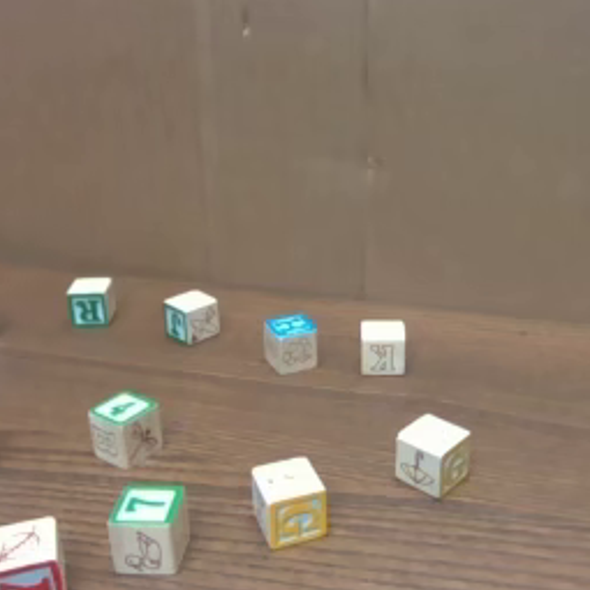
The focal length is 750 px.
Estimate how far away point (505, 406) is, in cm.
49.5
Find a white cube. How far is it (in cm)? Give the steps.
Location: (431, 454)
Edge pixels: (432, 417), (432, 496)
Span in pixels = 496 - 417 = 79 px
True span ≈ 4.3 cm
Distance = focal length · true span / span in pixels = 750 · 4.3 / 79 = 40.8 cm
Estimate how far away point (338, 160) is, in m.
0.61
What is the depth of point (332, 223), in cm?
63.5
